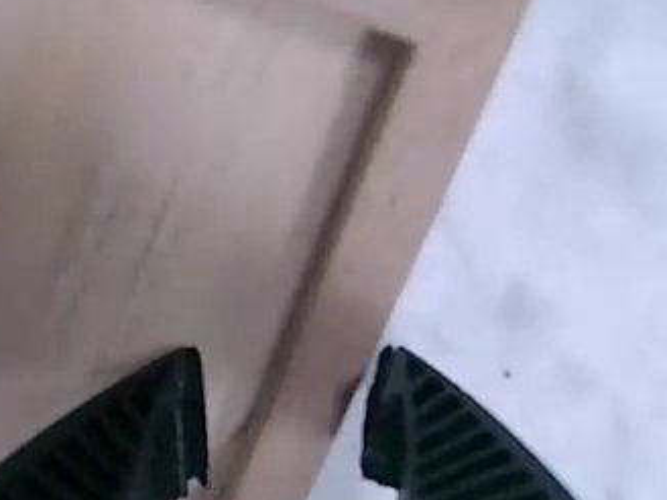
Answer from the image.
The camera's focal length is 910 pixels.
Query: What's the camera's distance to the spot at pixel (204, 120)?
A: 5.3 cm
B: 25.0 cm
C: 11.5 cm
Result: C
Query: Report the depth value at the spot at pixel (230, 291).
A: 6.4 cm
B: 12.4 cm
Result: B
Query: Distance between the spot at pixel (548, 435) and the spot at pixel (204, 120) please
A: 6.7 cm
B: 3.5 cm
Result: A
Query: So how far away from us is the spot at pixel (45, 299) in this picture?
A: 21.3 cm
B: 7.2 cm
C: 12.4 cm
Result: C
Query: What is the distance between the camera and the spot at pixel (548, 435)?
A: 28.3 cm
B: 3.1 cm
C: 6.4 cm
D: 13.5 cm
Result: D
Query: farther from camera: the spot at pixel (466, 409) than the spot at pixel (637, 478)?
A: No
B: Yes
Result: A
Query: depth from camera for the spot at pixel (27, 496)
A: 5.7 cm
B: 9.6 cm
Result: B
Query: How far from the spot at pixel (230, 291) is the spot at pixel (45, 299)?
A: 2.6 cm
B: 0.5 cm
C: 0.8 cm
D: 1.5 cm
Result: A
